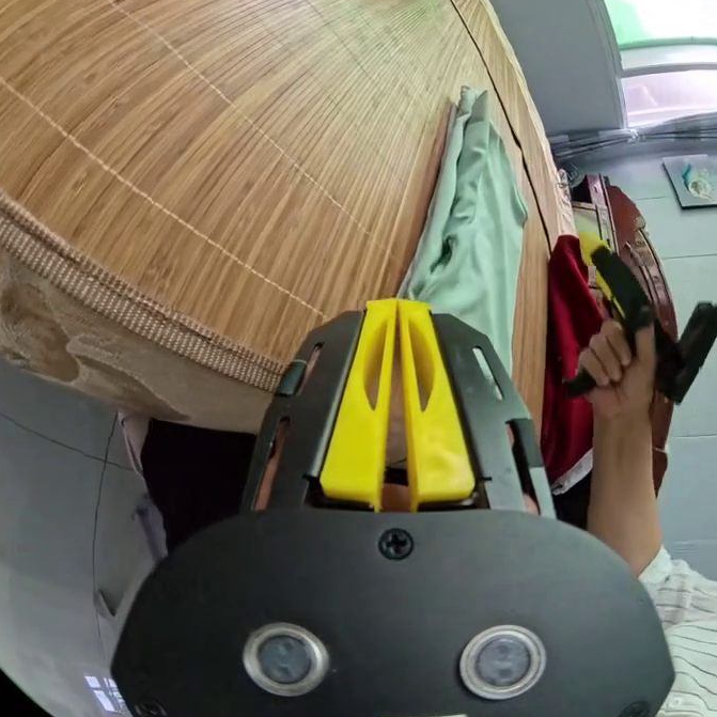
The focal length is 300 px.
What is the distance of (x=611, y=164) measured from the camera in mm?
1822

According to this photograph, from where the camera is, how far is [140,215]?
4.36 inches

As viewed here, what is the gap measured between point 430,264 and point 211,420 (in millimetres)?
227

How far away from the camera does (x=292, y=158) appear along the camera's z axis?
0.554 ft

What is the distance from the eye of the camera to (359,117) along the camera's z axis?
210 mm

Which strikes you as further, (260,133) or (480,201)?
(480,201)

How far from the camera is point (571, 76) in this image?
4.185 feet

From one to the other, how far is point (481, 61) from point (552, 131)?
2383 millimetres

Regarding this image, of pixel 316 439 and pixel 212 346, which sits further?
pixel 212 346

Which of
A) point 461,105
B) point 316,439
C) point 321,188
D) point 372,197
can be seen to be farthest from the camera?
point 461,105

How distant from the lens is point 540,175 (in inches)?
37.94

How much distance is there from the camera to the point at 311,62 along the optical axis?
16.3cm

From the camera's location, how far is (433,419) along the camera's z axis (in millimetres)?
79

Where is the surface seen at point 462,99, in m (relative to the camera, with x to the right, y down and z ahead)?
(0.163, -0.423, 0.358)

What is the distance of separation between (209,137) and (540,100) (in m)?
2.94

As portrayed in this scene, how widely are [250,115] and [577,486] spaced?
1.52 metres

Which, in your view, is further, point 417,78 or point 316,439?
point 417,78

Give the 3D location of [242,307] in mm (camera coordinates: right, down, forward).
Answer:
(-63, -26, 156)

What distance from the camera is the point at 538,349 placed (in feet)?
2.58

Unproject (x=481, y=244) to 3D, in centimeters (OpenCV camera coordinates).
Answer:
(16.3, -15.0, 36.0)

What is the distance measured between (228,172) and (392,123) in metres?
0.20

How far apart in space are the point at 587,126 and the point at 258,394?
10.796 feet

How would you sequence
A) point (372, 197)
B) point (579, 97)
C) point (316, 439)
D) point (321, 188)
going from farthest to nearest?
1. point (579, 97)
2. point (372, 197)
3. point (321, 188)
4. point (316, 439)
